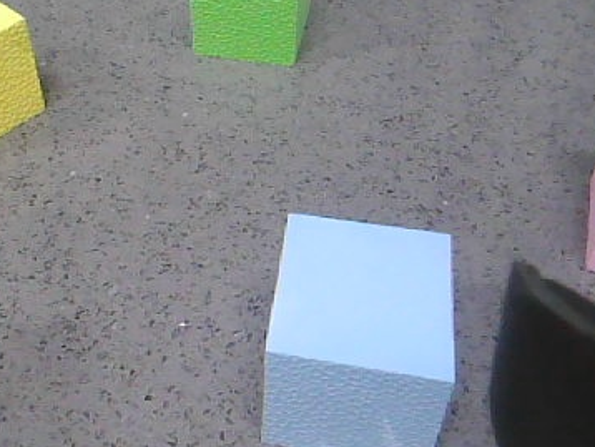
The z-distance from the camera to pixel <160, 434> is thirty-one centimetres.
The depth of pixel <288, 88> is forty-five centimetres.
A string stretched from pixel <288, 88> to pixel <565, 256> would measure seventeen centimetres.
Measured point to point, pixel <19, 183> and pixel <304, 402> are nineteen centimetres apart.
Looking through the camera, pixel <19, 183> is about thirty-nine centimetres away.
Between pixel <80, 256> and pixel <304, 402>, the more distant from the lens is pixel <80, 256>.
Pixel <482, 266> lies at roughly thirty-seven centimetres from the camera.
